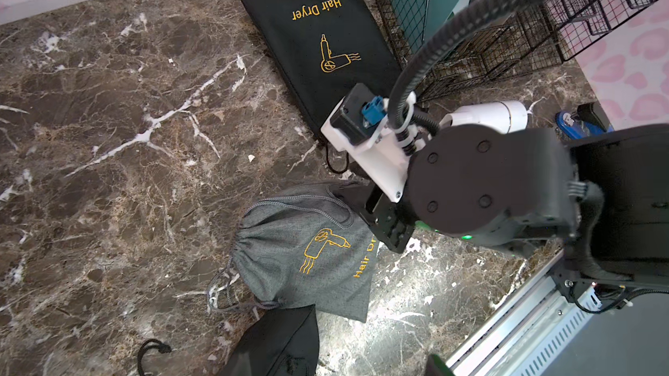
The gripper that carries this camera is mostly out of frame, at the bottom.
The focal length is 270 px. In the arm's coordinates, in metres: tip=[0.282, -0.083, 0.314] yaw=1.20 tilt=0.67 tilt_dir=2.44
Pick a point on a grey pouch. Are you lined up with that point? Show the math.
Grey pouch: pixel (307, 247)
Spot straight below the gripper: (281, 289)
Error right in the picture ≈ 0.029 m
Error up in the picture ≈ 0.051 m
Picture right, in the arm's axes = (cos(yaw), sin(yaw)) = (cos(1.20), sin(1.20)) = (0.362, 0.932)
Picture up, in the arm's axes = (-sin(yaw), cos(yaw)) = (-0.932, 0.362)
Move = error right × picture right + error up × picture up = 0.029 × (0.362, 0.932) + 0.051 × (-0.932, 0.362) = (-0.037, 0.045) m
New position = tip + move = (0.282, -0.083) + (-0.037, 0.045) = (0.245, -0.038) m
Distance to move = √((-0.037)² + 0.045²) = 0.058 m
Lined up (within 0.02 m)? 0.058 ≥ 0.02, so no
